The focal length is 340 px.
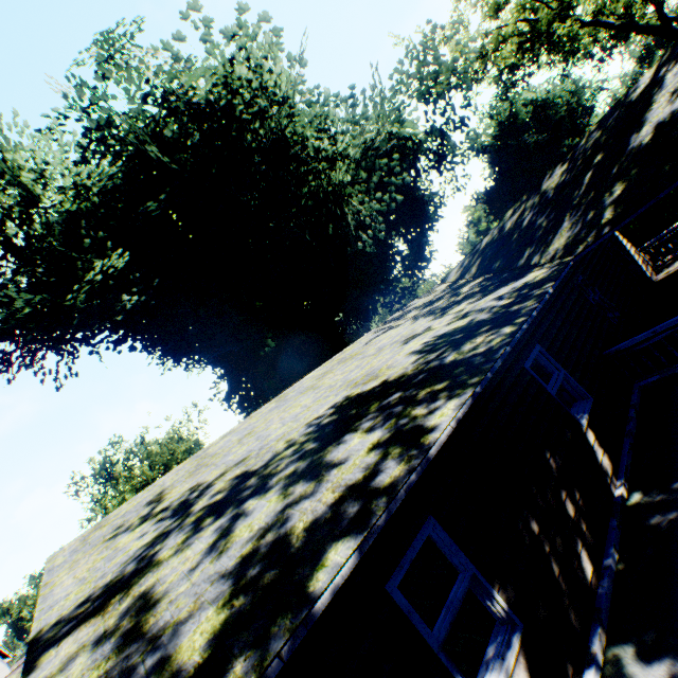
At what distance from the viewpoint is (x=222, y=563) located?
3.13 metres

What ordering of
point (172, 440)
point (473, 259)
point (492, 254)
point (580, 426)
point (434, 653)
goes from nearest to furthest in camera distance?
point (434, 653), point (580, 426), point (492, 254), point (473, 259), point (172, 440)

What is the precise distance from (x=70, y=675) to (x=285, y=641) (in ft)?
7.16

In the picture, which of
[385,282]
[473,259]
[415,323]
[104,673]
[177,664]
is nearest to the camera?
[177,664]

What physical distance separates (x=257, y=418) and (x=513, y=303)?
6231 mm

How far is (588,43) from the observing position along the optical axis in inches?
1412

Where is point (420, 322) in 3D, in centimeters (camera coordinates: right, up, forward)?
(224, 45, 938)

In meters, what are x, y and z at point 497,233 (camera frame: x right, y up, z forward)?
(5.96, 3.97, 12.77)

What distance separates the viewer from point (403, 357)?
6773 millimetres

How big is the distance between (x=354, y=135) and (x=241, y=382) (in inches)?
720

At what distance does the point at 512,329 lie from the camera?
5031 mm

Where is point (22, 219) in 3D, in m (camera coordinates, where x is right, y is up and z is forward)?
(-14.68, 5.53, 15.74)

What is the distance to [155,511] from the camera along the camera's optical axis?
565 centimetres

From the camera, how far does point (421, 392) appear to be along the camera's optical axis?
4562 mm

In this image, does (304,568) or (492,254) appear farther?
(492,254)

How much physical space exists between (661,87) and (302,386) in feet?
37.9

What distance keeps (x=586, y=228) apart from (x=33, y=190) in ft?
60.4

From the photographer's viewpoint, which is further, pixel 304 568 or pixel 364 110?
pixel 364 110

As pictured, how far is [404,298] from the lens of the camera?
22.0m

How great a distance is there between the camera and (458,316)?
25.3ft

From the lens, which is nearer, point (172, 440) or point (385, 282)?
point (385, 282)

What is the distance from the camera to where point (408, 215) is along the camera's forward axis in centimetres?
2245

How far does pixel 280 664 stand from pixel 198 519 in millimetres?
2789
